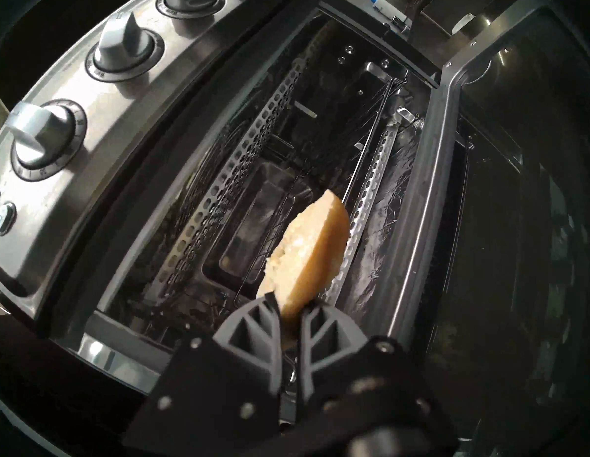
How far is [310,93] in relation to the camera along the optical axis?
0.321 meters

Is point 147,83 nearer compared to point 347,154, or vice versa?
point 147,83

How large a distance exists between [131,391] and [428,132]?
11.56 inches

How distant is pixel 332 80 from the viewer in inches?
11.35

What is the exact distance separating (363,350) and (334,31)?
11.65 inches

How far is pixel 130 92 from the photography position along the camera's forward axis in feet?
0.392

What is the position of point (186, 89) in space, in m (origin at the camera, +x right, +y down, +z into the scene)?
(-0.066, -0.086, 0.136)

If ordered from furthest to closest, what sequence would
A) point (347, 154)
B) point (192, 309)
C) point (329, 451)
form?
point (347, 154) → point (192, 309) → point (329, 451)

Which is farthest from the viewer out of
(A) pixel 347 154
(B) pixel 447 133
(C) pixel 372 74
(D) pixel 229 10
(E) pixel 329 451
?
(A) pixel 347 154

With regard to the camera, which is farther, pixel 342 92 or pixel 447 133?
pixel 342 92

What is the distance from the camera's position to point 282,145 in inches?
17.66

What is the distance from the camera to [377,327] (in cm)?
14.9

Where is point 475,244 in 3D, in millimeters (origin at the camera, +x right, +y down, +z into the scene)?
(174, 15, 214)

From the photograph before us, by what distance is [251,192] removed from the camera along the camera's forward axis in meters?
0.464

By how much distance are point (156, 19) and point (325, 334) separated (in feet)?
0.704

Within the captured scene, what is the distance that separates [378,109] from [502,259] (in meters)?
0.227

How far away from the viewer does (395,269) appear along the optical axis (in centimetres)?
16.3

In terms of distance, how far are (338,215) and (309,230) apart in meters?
0.014

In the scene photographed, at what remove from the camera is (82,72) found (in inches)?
4.33

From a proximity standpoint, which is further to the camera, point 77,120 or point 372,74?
point 372,74

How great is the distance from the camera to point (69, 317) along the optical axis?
4.00 inches

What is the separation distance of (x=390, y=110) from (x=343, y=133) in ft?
0.277

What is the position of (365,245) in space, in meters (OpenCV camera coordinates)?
(0.073, 0.017, 0.247)
